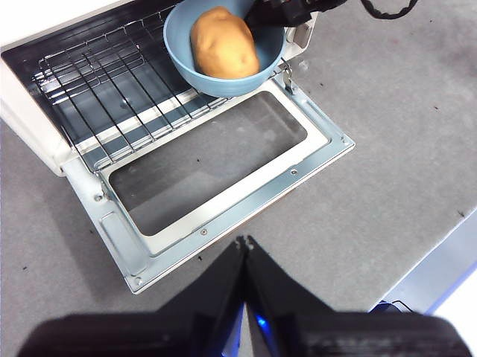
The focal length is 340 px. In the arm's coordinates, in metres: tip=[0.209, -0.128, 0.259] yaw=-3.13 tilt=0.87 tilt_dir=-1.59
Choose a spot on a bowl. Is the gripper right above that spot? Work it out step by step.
Bowl: at (269, 39)
Going straight down, the gripper lands at: (237, 330)
Gap right in the image ≈ 0.032 m
Gap up in the image ≈ 0.277 m
Image right, in the arm's axes = (cos(yaw), sin(yaw)) = (cos(-3.13), sin(-3.13)) = (-1.000, -0.012)
Image up, in the arm's axes = (-sin(yaw), cos(yaw)) = (0.012, -1.000)
Move = gap right × image right + gap up × image up = 0.032 × (-1.000, -0.012) + 0.277 × (0.012, -1.000) = (-0.029, -0.277) m
New position = tip + move = (0.209, -0.128) + (-0.029, -0.277) = (0.180, -0.405) m
Length of the move = √((-0.029)² + (-0.277)²) = 0.279 m
Lined up (within 0.02 m)? 0.279 ≥ 0.02, so no
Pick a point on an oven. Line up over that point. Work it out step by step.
Oven: at (168, 163)
Going straight down, the gripper lands at: (237, 330)
Gap right in the image ≈ -0.088 m
Gap up in the image ≈ 0.191 m
Image right, in the arm's axes = (cos(yaw), sin(yaw)) = (cos(-3.13), sin(-3.13)) = (-1.000, -0.012)
Image up, in the arm's axes = (-sin(yaw), cos(yaw)) = (0.012, -1.000)
Move = gap right × image right + gap up × image up = -0.088 × (-1.000, -0.012) + 0.191 × (0.012, -1.000) = (0.090, -0.190) m
New position = tip + move = (0.209, -0.128) + (0.090, -0.190) = (0.299, -0.318) m
Length of the move = √(0.090² + (-0.190)²) = 0.210 m
Lined up before moving (within 0.02 m)? 0.210 ≥ 0.02, so no
